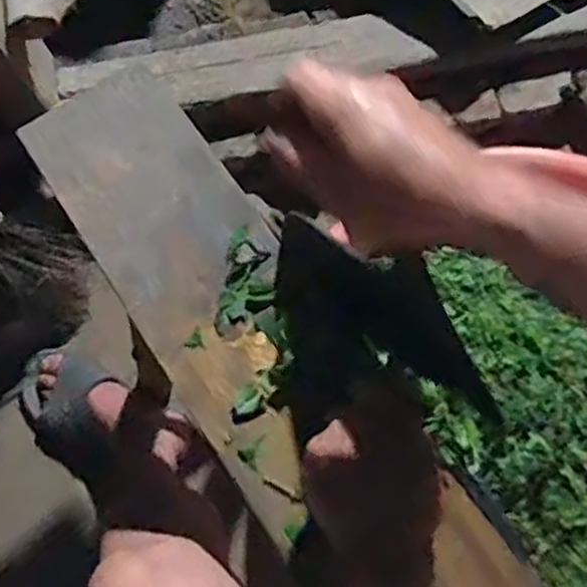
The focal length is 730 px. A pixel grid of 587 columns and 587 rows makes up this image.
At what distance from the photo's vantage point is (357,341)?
2.019ft

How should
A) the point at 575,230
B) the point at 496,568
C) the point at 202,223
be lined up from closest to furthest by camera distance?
the point at 575,230 < the point at 496,568 < the point at 202,223

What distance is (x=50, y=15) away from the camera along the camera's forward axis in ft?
2.695

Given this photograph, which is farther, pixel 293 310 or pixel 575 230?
pixel 293 310

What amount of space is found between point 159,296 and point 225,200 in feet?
0.328

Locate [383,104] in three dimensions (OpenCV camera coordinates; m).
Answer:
(0.045, -0.094, 0.354)

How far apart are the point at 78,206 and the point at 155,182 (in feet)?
0.229

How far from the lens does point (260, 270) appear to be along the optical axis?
0.628 meters

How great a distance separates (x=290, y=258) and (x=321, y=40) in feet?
1.677

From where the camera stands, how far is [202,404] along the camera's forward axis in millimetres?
601

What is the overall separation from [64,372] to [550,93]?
81.1cm

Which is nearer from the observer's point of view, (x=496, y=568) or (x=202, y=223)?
(x=496, y=568)

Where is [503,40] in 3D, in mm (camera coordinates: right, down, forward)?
(309, -371, 1023)

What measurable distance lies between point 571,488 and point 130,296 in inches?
24.69

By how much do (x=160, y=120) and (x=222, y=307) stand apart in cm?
18.6

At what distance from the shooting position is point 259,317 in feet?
2.034

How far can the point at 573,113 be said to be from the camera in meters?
1.087

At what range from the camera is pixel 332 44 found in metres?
1.010

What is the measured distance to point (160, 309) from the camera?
2.046 ft

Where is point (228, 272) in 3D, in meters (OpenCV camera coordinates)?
(-0.055, -0.021, 0.630)

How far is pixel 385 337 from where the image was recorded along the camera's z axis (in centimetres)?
61.7

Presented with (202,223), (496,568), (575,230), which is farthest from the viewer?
(202,223)
